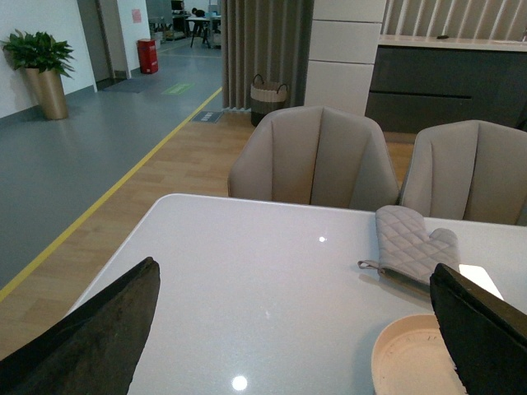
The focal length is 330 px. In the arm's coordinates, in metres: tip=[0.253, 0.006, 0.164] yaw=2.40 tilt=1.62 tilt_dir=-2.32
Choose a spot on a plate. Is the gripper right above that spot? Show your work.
Plate: at (412, 362)
Spot straight below the gripper: below the picture
Error right in the picture: about 0.203 m
Error up in the picture: about 0.208 m
Picture right, in the arm's axes = (cos(yaw), sin(yaw)) = (cos(2.40), sin(2.40)) = (-0.737, 0.675)
Picture up, in the arm's axes = (-sin(yaw), cos(yaw)) = (-0.675, -0.737)
Move = error right * picture right + error up * picture up = 0.203 * (-0.737, 0.675) + 0.208 * (-0.675, -0.737) = (-0.290, -0.016) m
New position = tip + move = (0.253, 0.006) + (-0.290, -0.016) = (-0.037, -0.010) m
Length of the move = sqrt((-0.290)^2 + (-0.016)^2) = 0.290 m
Lined up (within 0.02 m)? 0.290 >= 0.02, so no
